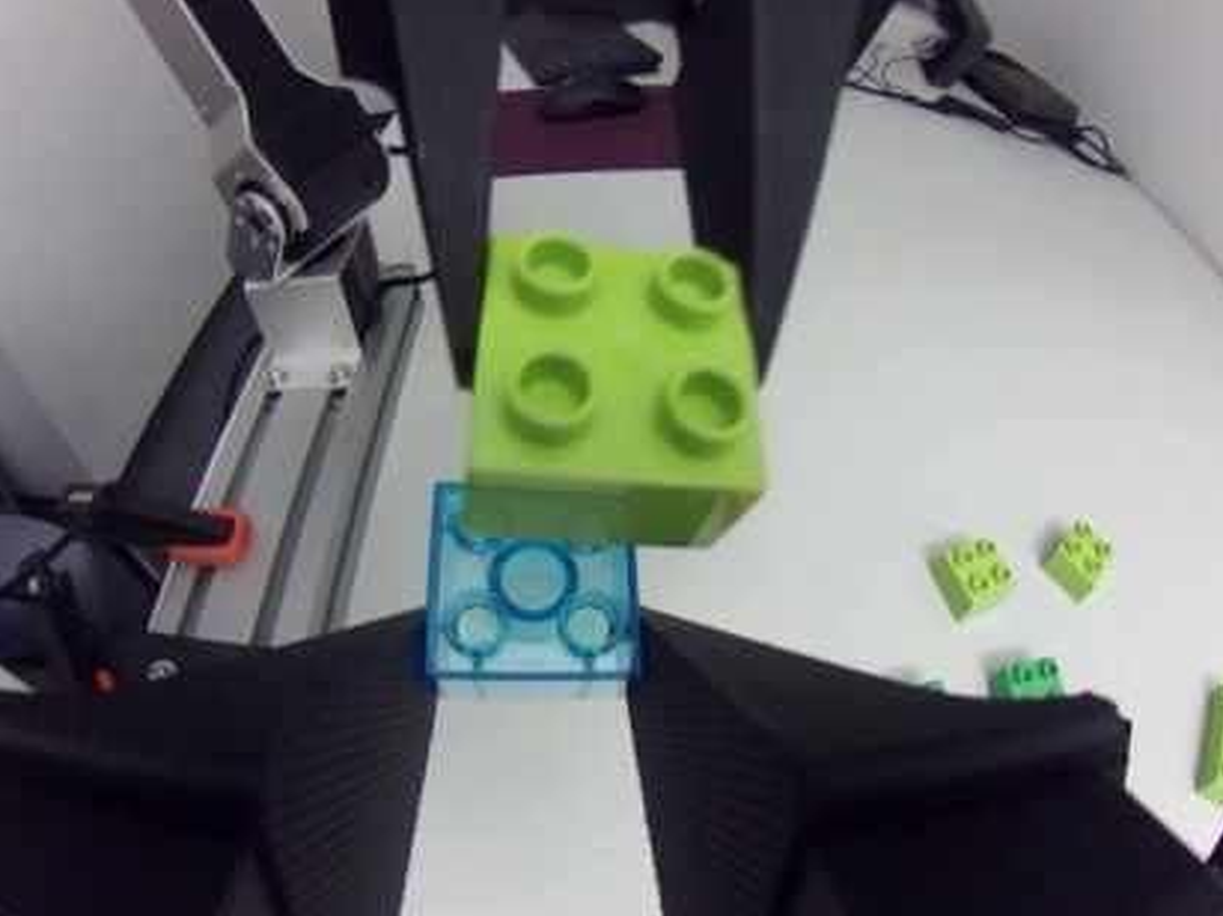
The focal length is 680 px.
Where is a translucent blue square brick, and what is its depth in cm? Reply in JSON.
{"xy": [531, 626], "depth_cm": 10.1}
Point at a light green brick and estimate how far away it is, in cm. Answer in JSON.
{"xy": [617, 459], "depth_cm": 6.8}
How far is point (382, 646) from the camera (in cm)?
7.8
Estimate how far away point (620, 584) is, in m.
0.104
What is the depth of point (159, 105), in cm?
128.0
